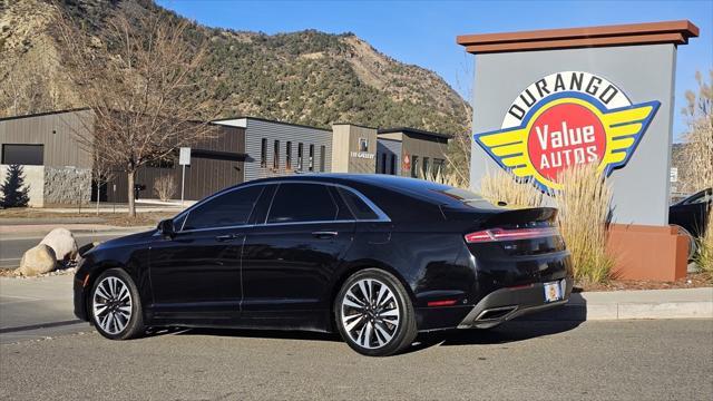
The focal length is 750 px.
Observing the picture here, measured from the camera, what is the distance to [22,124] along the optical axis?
44.0 m

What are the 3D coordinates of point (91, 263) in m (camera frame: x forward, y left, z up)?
(7.94, 2.79, -0.66)

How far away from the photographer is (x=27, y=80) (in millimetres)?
66375

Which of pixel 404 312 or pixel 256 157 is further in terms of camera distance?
pixel 256 157

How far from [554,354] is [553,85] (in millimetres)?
6101

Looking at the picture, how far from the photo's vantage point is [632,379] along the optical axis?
19.3 feet

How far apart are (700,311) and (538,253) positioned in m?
3.65

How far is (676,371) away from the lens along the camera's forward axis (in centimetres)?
620

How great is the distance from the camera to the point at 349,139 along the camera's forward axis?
184 ft

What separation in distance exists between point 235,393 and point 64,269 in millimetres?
9632

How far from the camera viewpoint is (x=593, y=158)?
1133 centimetres

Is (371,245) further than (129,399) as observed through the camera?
Yes

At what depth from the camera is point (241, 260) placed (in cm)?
704

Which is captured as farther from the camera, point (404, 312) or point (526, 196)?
point (526, 196)

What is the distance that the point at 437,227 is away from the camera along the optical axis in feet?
20.8

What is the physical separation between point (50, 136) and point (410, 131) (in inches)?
1186

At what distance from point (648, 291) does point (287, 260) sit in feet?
18.1

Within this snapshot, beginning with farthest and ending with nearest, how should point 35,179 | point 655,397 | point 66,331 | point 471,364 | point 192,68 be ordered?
point 35,179, point 192,68, point 66,331, point 471,364, point 655,397

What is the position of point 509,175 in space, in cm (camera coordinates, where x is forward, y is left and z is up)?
(1147, -234, 38)

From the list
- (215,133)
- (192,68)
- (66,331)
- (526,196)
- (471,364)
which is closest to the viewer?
(471,364)

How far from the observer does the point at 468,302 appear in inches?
242

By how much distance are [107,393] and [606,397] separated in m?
3.65

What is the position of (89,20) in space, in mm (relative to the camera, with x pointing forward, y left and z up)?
(72562, 25764, 17373)
